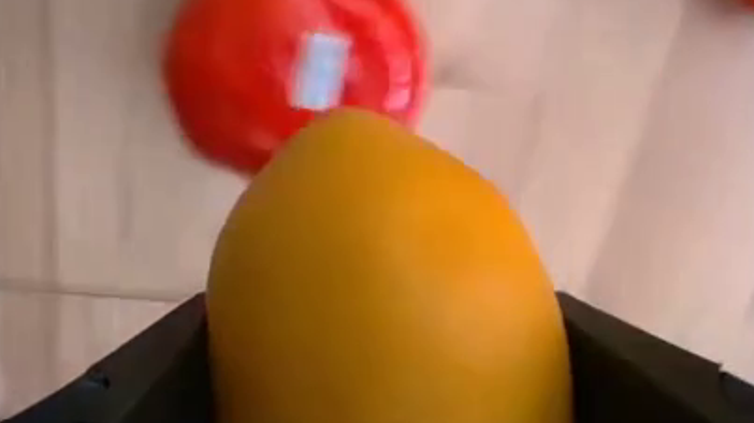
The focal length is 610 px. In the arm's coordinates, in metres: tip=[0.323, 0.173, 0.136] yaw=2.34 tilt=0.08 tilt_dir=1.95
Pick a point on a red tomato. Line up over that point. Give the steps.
Red tomato: pixel (292, 49)
Going straight down, the gripper lands at: (386, 323)
Error right in the image ≈ -0.015 m
Error up in the image ≈ 0.038 m
Image right, in the arm's axes = (cos(yaw), sin(yaw)) = (cos(2.34), sin(2.34)) = (-0.696, 0.718)
Image up, in the arm's axes = (-sin(yaw), cos(yaw)) = (-0.718, -0.696)
Move = error right * image right + error up * image up = -0.015 * (-0.696, 0.718) + 0.038 * (-0.718, -0.696) = (-0.017, -0.037) m
Goal = tip + move = (0.323, 0.173) + (-0.017, -0.037) = (0.306, 0.136) m
Length of the move = sqrt((-0.017)^2 + (-0.037)^2) = 0.041 m
Lined up already (within 0.02 m)? 0.041 >= 0.02, so no
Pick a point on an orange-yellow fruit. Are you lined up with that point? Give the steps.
Orange-yellow fruit: pixel (386, 330)
Going straight down, the gripper lands at: (386, 323)
Error right in the image ≈ -0.005 m
Error up in the image ≈ 0.018 m
Image right, in the arm's axes = (cos(yaw), sin(yaw)) = (cos(2.34), sin(2.34)) = (-0.696, 0.718)
Image up, in the arm's axes = (-sin(yaw), cos(yaw)) = (-0.718, -0.696)
Move = error right * image right + error up * image up = -0.005 * (-0.696, 0.718) + 0.018 * (-0.718, -0.696) = (-0.009, -0.016) m
Goal = tip + move = (0.323, 0.173) + (-0.009, -0.016) = (0.314, 0.157) m
Length of the move = sqrt((-0.009)^2 + (-0.016)^2) = 0.018 m
Lined up (within 0.02 m)? 0.018 < 0.02, so yes
